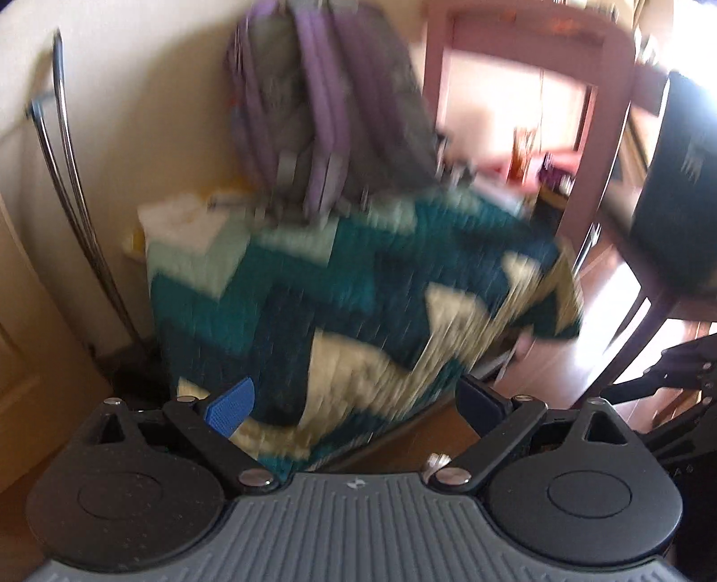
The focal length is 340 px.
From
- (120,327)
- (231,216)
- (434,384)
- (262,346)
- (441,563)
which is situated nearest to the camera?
(441,563)

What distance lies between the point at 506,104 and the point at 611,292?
769 millimetres

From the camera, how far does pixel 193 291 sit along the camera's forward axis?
1.272ft

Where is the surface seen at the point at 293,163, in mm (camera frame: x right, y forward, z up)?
(-90, 455, 198)

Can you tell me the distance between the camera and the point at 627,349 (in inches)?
17.37

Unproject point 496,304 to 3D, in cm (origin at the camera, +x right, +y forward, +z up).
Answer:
(18.2, 40.9, -0.6)

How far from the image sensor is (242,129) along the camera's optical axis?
0.470 metres

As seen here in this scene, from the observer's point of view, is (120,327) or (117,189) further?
(120,327)

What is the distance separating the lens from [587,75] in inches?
14.82

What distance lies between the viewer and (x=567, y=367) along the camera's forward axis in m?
0.758

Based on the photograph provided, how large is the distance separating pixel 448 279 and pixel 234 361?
0.270 m

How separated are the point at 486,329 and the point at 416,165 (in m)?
0.292

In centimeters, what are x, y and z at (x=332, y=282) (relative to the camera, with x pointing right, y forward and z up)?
(-2.7, 40.4, 2.1)

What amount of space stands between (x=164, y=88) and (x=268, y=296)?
43.4 cm

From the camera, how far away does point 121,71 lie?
1.184ft

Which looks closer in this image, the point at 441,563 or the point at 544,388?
the point at 441,563

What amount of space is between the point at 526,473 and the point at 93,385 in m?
0.844

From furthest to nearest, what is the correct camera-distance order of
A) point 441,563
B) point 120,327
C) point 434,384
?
point 120,327 > point 434,384 > point 441,563

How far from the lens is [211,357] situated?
0.316 meters

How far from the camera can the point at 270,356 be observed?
0.321 meters

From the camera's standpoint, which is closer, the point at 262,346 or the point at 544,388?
the point at 262,346

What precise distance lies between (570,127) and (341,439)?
5.131 ft

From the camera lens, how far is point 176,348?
1.053 ft
